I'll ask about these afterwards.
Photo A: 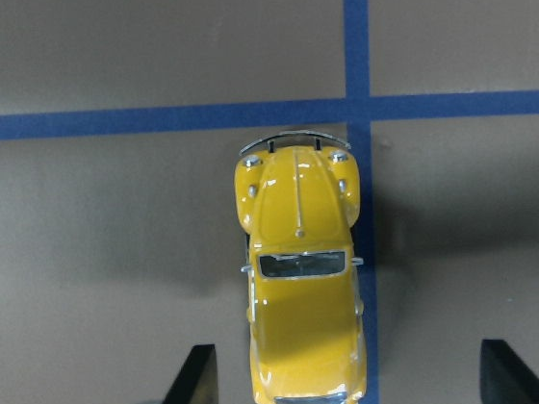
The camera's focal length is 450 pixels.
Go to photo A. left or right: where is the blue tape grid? right
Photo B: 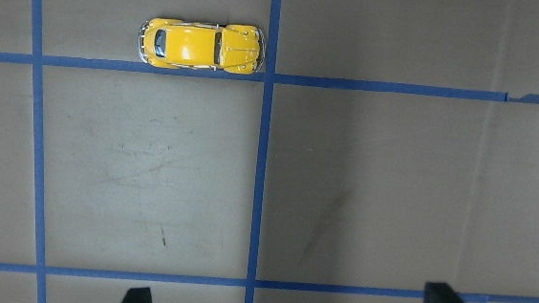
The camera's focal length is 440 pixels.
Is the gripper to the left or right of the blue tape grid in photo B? right
